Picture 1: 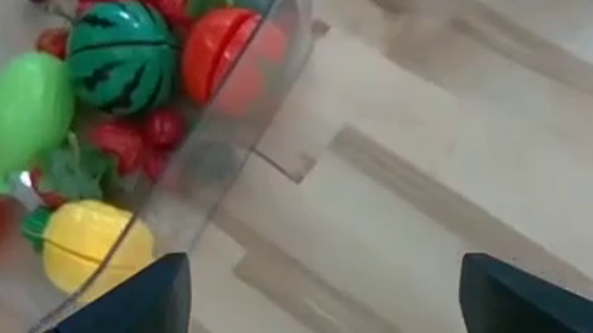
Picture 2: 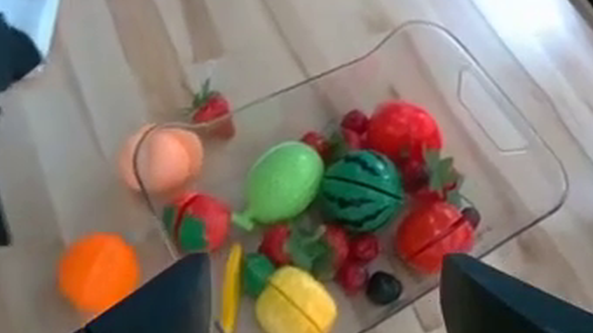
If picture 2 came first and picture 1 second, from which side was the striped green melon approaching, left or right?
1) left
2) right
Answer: 2)
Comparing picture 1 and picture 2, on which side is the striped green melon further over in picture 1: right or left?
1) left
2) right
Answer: 1)
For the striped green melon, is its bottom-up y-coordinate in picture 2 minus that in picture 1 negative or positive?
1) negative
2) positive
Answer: 1)
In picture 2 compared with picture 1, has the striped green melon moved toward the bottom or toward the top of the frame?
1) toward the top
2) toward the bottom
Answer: 2)
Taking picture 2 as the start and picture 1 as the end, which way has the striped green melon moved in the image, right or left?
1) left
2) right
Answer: 1)
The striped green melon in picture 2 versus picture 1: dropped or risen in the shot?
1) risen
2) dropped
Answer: 2)
